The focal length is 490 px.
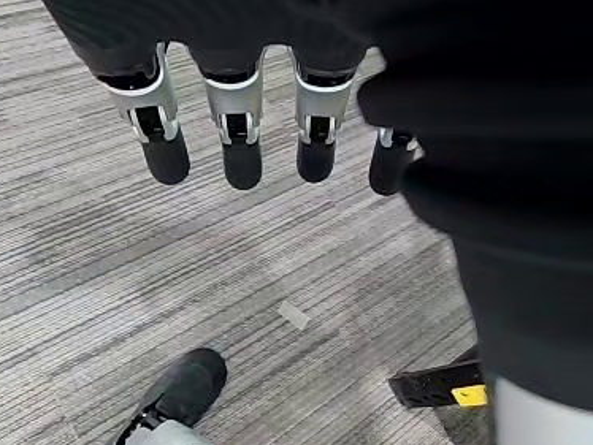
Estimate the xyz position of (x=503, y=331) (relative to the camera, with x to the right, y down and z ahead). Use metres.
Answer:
(0.026, 0.014, 0.064)

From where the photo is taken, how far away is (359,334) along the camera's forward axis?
0.671m

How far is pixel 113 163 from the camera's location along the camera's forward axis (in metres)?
0.641

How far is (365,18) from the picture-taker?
0.064m

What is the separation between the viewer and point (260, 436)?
566 mm

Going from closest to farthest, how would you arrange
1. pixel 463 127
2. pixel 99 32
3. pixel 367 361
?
pixel 463 127 → pixel 99 32 → pixel 367 361

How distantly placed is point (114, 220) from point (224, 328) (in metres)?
0.192

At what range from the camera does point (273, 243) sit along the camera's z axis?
0.680 m

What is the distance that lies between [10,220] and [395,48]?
0.610 metres

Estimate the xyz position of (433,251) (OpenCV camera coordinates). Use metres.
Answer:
(0.212, 0.047, 0.785)

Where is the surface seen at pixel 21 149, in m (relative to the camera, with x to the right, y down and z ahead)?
(-0.337, -0.088, 0.604)

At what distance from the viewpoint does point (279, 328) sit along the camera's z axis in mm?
632

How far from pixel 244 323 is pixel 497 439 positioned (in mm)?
561

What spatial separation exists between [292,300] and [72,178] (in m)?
0.319

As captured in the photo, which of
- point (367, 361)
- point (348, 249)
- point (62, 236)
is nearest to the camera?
point (62, 236)

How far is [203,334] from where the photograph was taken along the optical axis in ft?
1.939

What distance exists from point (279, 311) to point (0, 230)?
1.140ft

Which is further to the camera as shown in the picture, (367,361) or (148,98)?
(367,361)

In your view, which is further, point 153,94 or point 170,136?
point 170,136

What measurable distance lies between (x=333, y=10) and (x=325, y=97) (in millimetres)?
95

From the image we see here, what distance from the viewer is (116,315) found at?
56.4 cm

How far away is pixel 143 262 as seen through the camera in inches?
23.68

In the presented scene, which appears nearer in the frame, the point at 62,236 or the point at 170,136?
the point at 170,136
